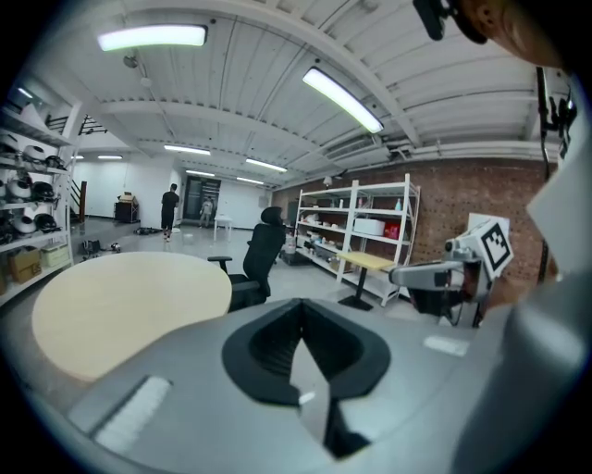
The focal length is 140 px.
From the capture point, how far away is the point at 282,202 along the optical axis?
5716mm

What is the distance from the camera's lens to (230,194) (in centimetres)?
559.7

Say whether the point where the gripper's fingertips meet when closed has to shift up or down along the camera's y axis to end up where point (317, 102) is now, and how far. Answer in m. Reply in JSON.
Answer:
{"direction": "up", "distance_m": 1.889}

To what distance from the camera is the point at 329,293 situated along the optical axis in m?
2.058

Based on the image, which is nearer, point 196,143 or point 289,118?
point 289,118

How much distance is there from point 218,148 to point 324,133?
2977 millimetres

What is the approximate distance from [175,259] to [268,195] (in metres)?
5.536

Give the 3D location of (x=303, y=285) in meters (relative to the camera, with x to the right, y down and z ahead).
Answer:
(0.132, 0.925, 2.217)

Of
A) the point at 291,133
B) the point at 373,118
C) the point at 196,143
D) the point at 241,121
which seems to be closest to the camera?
the point at 373,118

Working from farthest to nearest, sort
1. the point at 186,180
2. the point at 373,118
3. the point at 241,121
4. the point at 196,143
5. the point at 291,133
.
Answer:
the point at 186,180 > the point at 196,143 > the point at 291,133 > the point at 241,121 > the point at 373,118

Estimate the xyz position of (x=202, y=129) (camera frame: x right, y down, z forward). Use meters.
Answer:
(-2.065, -2.225, 2.327)

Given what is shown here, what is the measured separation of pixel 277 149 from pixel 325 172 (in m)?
1.628

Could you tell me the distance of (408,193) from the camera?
155.5 cm

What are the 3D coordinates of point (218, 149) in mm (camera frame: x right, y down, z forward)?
(-2241, -2342, 3425)

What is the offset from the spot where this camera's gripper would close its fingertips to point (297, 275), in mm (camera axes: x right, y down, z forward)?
(20, 821, 2491)

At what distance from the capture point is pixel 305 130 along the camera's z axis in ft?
7.701

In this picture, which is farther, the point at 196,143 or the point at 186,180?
the point at 186,180

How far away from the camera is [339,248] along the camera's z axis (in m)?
2.718

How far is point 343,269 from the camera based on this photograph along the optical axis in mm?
2458

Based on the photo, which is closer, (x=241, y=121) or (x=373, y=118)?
(x=373, y=118)

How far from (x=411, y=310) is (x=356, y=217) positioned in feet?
6.105

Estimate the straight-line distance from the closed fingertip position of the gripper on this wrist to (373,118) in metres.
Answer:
1.986

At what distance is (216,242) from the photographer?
153.40 inches

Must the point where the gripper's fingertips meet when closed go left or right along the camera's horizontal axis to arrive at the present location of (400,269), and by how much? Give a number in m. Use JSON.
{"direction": "right", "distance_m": 0.138}

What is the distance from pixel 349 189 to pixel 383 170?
89.0 cm

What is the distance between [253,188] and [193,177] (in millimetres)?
2784

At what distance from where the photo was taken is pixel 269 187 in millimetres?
5991
